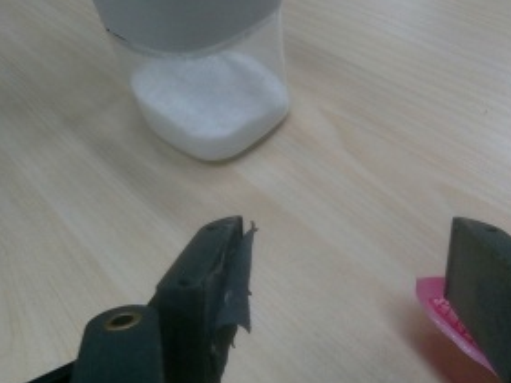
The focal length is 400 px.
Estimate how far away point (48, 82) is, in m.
0.273
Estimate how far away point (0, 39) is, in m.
0.313
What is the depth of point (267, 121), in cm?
22.2
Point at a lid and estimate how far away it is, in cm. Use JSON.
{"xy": [163, 24], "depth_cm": 15.5}
